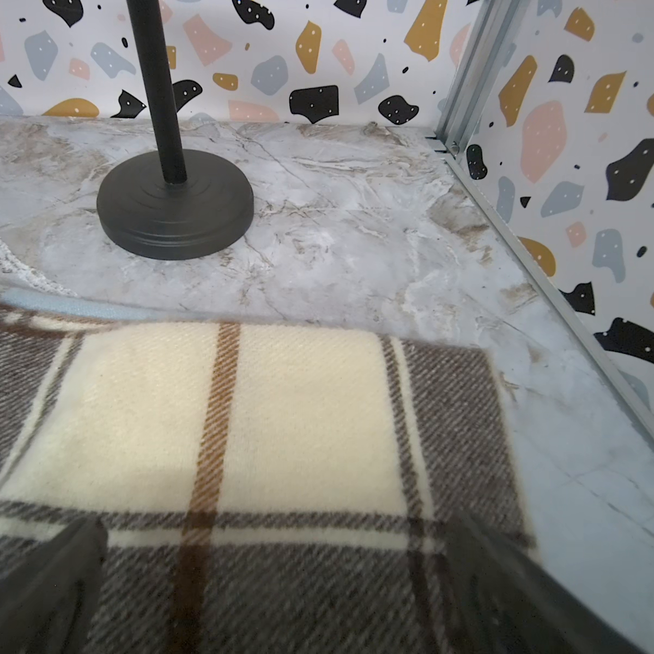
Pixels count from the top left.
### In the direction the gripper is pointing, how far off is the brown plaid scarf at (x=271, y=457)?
0.029 m

